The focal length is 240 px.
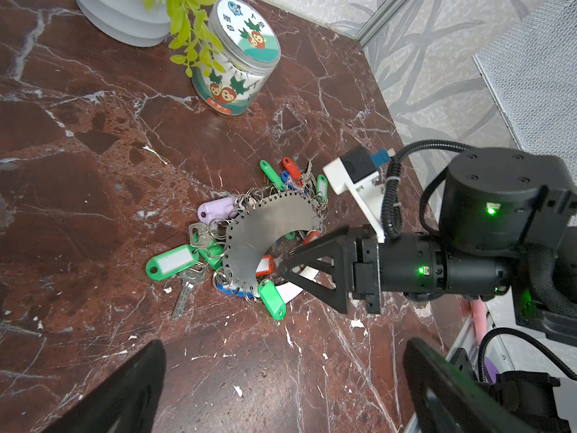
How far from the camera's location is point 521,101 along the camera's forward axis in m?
0.507

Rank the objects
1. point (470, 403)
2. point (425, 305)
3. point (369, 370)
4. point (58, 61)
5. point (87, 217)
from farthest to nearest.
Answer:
point (425, 305), point (369, 370), point (58, 61), point (87, 217), point (470, 403)

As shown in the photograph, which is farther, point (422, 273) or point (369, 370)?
point (369, 370)

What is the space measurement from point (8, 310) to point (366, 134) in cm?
57.1

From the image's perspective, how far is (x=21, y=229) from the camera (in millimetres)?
181

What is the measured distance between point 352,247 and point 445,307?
42.6 cm

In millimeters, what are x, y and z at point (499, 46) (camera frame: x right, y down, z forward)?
(407, -307, 473)

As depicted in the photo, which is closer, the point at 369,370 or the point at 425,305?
the point at 369,370

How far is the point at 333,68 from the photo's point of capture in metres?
0.538

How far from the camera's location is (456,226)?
0.195 meters

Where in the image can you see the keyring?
(269, 228)

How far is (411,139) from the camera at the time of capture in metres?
0.682

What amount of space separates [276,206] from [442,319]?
1.398 feet

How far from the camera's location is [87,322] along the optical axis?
18.7 cm

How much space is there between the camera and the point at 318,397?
0.284 m

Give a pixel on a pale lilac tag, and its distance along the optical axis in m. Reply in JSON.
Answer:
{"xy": [215, 212], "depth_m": 0.270}

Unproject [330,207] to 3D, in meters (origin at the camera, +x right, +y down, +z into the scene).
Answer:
(0.067, -0.014, 0.396)

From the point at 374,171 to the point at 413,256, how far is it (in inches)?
3.22

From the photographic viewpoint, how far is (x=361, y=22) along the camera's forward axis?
26.32 inches
